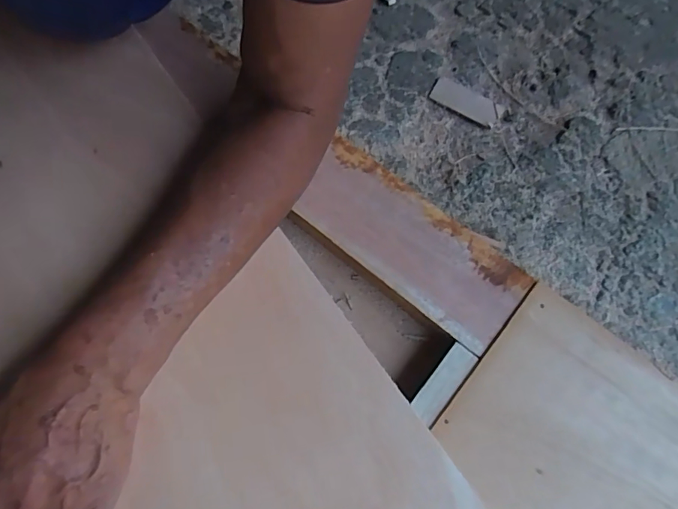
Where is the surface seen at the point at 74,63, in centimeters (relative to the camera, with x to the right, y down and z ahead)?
(-22.8, -16.5, 41.7)

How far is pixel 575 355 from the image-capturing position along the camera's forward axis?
35.7cm

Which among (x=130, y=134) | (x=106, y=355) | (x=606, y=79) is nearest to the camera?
(x=106, y=355)

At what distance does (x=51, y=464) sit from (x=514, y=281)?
1.095 ft

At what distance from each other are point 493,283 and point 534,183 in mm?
188

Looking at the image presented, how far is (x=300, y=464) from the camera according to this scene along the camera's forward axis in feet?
1.08

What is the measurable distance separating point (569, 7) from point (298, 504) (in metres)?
0.60

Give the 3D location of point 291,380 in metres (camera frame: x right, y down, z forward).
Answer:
(-0.034, 0.091, 0.349)

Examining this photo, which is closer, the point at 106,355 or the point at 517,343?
the point at 106,355

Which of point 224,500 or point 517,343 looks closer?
point 224,500

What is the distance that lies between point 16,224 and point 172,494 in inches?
9.22

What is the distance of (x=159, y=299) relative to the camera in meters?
0.30

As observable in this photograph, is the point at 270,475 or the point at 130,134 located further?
the point at 130,134

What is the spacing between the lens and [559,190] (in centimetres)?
50.6

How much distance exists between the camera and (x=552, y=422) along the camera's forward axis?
0.34 metres

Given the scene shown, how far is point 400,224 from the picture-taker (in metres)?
0.38

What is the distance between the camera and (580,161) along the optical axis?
0.52 meters

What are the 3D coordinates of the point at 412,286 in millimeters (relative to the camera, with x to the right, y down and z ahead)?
(56, 25, 368)

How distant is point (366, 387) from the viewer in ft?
1.12

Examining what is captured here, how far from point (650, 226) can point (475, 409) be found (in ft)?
1.00

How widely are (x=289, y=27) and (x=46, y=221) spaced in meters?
0.24

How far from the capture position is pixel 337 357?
349mm

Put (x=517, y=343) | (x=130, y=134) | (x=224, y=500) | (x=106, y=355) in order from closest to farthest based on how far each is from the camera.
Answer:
1. (x=106, y=355)
2. (x=224, y=500)
3. (x=517, y=343)
4. (x=130, y=134)
